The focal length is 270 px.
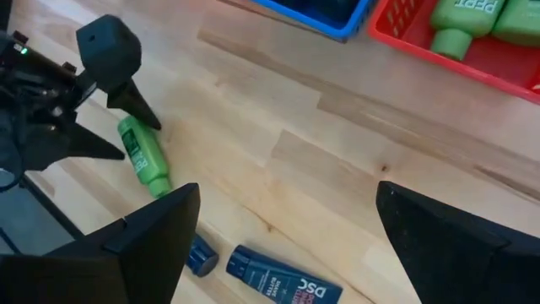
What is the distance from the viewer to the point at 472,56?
0.623 ft

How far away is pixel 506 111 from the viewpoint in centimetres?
18.5

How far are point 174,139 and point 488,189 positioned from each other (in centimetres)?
29.4

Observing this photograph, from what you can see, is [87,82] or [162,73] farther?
[162,73]

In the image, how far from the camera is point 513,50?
7.11 inches

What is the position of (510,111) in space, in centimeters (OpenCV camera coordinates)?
(16.5, -2.7, 18.4)

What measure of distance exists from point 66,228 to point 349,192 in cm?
42.9

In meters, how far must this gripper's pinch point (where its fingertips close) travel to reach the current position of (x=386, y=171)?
0.14

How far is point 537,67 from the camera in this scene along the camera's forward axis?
175 millimetres

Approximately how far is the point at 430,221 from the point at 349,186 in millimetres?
158

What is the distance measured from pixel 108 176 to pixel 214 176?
176mm

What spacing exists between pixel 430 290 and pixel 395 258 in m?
0.16

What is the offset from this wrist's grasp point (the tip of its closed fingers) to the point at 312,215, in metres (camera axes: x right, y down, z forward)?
(0.029, 0.039, 0.138)

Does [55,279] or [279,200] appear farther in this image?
[279,200]

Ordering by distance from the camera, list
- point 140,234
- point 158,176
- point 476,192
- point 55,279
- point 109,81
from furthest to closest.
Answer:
1. point 158,176
2. point 109,81
3. point 476,192
4. point 140,234
5. point 55,279

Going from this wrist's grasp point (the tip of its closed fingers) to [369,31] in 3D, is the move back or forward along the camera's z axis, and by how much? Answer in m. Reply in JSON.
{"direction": "forward", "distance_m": 0.058}

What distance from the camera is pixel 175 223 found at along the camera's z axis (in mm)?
84

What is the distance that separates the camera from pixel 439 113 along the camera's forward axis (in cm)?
20.2

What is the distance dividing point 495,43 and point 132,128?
337mm

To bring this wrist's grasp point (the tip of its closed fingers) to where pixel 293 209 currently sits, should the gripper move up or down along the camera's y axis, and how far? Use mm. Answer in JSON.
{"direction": "down", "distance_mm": 35}

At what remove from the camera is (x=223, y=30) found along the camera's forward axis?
0.922ft

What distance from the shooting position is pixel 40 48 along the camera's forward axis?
0.43 meters

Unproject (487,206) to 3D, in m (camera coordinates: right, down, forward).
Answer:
(0.155, 0.039, 0.192)

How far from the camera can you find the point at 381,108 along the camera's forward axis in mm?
219

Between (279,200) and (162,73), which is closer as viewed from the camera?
(279,200)

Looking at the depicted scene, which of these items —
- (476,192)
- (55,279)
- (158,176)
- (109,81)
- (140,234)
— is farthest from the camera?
(158,176)

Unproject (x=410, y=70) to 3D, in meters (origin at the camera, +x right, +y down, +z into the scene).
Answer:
(0.109, -0.062, 0.209)
